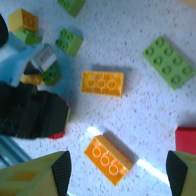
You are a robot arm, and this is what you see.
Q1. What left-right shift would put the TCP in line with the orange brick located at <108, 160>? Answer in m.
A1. 0.013 meters to the left

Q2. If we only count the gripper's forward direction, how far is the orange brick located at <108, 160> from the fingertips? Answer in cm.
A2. 8.5 centimeters

